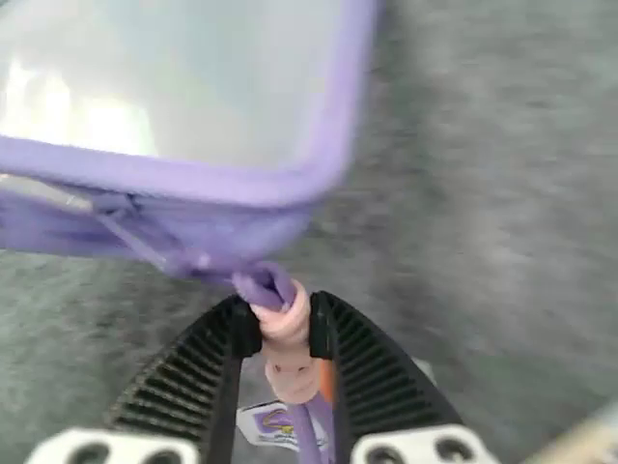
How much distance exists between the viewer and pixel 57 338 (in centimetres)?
19.9

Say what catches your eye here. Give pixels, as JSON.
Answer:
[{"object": "pouch", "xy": [175, 87]}]

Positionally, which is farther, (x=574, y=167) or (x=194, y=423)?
(x=574, y=167)

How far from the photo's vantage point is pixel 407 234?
0.204 m

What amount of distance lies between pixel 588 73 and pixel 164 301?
9.38 inches

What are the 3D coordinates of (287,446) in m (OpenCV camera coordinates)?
(-0.013, 0.088, 0.181)

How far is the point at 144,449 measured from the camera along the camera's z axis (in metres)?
0.074

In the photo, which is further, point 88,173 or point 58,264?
point 58,264

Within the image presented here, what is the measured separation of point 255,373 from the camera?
0.190 m

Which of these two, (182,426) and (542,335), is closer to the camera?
(182,426)

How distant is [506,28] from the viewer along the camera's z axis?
234mm

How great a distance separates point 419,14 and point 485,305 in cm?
16.0

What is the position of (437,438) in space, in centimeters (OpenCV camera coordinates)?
(2.1, 3.5, 7.5)

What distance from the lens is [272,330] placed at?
0.122 metres

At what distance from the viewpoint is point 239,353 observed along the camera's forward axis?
0.358 ft

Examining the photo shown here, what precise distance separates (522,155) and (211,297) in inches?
6.42

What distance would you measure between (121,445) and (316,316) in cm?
6.0

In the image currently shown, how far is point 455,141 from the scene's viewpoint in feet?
0.709
